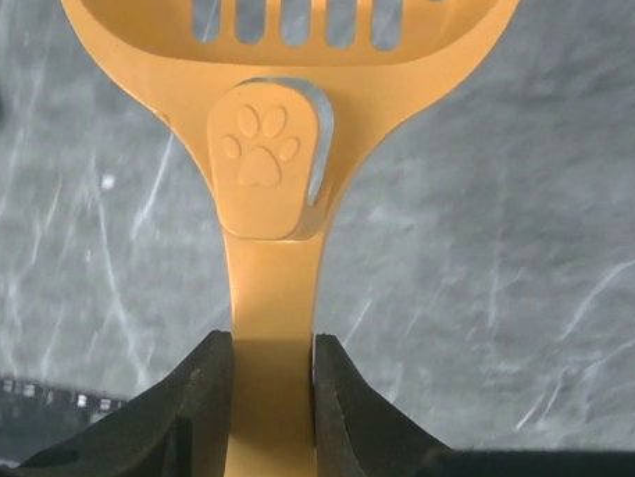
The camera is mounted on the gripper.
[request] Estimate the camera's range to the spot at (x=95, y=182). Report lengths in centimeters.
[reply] 32.1cm
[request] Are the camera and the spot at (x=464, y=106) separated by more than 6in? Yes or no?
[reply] yes
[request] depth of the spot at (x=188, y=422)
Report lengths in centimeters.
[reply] 8.6cm
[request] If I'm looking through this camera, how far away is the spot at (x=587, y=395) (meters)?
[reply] 0.299m
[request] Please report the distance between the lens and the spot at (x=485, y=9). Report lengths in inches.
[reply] 4.3in
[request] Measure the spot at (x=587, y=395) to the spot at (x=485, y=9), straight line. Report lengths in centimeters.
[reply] 24.6cm
